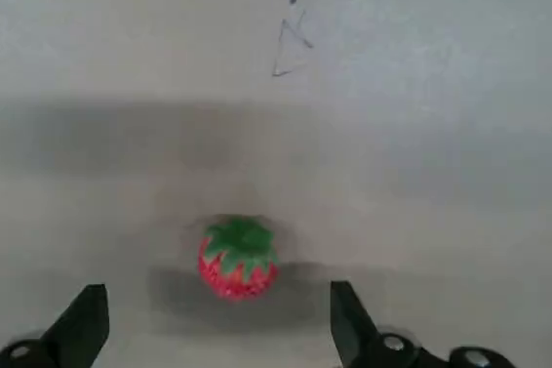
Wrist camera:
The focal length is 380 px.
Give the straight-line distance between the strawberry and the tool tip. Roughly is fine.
2 cm away.
